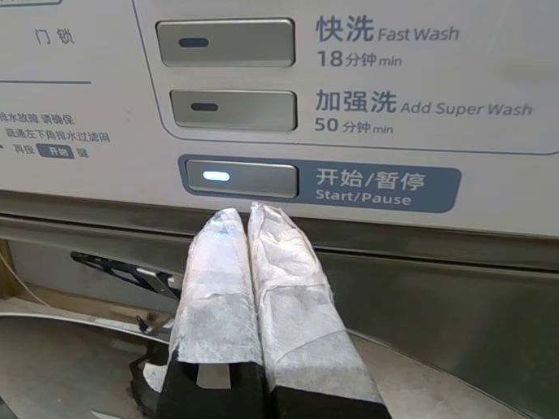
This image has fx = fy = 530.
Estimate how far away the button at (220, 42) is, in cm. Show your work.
True size ≈ 2.9 cm
Edge pixels: (159, 42), (293, 42)
Size in pixels = 293 - 159 = 134 px
Depth = focal length * true size / size in pixels = 530 * 2.9 / 134 = 11.5 cm
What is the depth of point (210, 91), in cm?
12.2
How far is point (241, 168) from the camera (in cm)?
13.6
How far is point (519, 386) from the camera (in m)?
0.166
